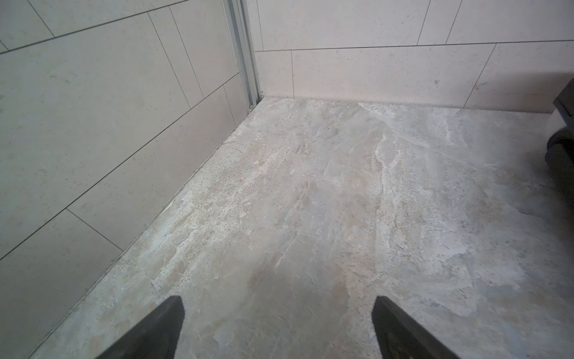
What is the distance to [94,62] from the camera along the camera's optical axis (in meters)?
0.206

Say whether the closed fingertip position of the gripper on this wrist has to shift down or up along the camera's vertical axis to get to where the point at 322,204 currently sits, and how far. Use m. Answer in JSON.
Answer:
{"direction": "up", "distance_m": 0.030}

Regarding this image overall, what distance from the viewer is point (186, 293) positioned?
0.181 m

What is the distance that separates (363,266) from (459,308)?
6.8 centimetres

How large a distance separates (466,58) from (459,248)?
291mm

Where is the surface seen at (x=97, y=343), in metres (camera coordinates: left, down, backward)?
(0.151, 0.123, -0.166)

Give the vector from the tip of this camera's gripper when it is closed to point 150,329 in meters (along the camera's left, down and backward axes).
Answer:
(0.045, -0.003, 0.026)

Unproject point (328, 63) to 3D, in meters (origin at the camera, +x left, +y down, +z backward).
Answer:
(-0.091, -0.217, -0.381)

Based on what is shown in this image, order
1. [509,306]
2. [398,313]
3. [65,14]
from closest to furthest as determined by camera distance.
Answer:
1. [398,313]
2. [509,306]
3. [65,14]

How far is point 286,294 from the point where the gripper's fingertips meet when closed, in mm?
82

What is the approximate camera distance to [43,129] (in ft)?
0.588

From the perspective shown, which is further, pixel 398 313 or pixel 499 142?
pixel 499 142

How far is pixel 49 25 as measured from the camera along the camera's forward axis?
17.4cm

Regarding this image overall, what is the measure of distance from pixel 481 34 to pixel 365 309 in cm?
38.5

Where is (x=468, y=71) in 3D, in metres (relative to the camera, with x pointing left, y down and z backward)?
(-0.290, -0.165, -0.310)

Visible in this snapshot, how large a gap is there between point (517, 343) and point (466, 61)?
1.137 feet

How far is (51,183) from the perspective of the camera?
189mm

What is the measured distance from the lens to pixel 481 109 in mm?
323

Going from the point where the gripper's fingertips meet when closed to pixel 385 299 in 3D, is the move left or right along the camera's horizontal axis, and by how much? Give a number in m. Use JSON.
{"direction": "right", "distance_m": 0.046}

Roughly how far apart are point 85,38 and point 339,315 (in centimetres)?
33.2

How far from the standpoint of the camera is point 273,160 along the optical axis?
0.949 feet

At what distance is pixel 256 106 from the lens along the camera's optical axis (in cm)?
41.3

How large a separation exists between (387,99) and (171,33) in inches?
14.19

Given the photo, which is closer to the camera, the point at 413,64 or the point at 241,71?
the point at 413,64

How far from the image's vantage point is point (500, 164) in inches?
9.08

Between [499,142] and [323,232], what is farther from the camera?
[499,142]

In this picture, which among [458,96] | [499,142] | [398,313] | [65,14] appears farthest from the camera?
[458,96]
